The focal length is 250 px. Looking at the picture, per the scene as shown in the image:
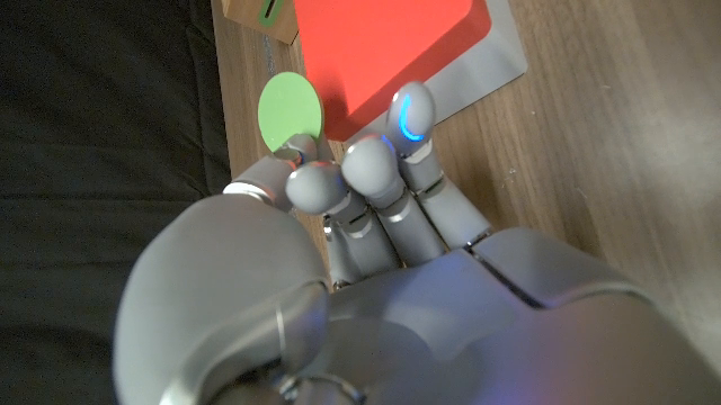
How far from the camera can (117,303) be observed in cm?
45.0

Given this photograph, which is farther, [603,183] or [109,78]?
[109,78]

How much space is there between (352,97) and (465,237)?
0.351ft

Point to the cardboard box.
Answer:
[257,16]

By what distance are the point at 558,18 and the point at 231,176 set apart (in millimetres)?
600

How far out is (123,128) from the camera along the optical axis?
0.498 metres

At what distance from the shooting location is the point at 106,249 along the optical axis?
45.3 cm

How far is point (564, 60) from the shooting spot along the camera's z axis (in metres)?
0.141

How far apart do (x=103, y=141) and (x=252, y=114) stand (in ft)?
0.947

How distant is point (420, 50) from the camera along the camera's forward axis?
0.394ft

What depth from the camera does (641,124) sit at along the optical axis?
0.121m

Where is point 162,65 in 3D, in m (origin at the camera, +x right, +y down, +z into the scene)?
(-0.430, -0.295, 0.561)

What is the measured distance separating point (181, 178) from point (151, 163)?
0.057 metres

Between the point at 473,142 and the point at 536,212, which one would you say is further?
the point at 473,142

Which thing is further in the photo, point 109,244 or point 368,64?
point 109,244

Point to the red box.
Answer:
(389, 45)

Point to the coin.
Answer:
(290, 108)

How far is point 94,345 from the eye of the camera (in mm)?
425

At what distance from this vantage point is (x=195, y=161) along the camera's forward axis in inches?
22.19

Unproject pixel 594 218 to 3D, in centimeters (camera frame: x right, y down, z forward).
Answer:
(12.8, 0.5, 13.4)
